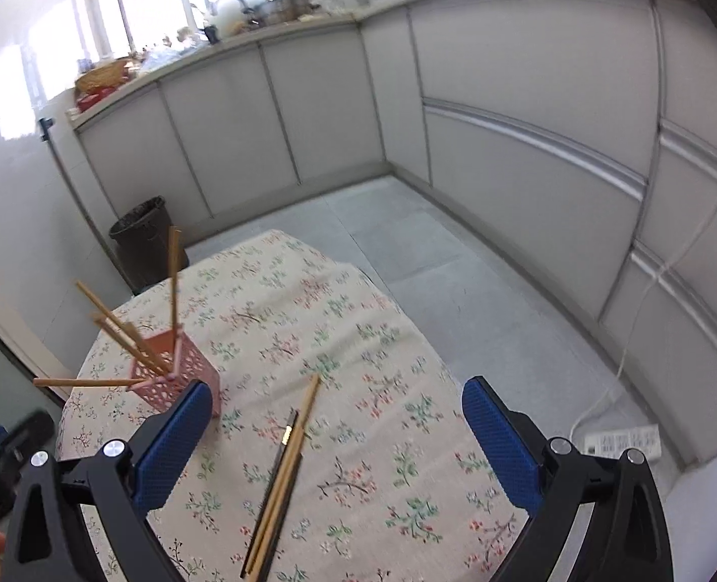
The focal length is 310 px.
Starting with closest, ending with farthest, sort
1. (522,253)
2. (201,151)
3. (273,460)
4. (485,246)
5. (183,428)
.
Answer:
(183,428), (273,460), (522,253), (485,246), (201,151)

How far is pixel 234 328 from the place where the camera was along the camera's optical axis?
1.418 ft

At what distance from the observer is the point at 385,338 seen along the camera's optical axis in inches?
14.71

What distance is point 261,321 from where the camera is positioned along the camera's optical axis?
43.8cm

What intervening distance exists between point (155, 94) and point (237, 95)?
331 millimetres

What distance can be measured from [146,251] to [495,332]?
1.13 m

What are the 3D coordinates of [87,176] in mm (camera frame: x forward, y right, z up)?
(806, -1050, 464)

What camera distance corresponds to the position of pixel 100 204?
88.5 centimetres

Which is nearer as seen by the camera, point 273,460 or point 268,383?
point 273,460

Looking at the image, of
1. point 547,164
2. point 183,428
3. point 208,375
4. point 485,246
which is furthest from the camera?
point 485,246

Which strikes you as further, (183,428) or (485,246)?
(485,246)

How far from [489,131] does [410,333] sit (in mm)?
580

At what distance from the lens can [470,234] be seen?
0.96 metres

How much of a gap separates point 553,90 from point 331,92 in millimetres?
911

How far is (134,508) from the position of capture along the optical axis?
0.04 m

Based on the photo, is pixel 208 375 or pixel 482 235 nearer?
pixel 208 375

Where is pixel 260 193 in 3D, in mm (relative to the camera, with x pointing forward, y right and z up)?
(1232, -411, 417)

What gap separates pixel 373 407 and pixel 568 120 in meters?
0.58

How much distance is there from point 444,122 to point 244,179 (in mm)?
813

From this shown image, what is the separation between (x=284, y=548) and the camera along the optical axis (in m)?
0.21

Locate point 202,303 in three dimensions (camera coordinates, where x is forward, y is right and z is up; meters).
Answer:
(0.485, -0.266, -0.021)

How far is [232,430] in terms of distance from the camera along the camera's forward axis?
0.31m

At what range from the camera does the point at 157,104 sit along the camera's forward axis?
825 millimetres
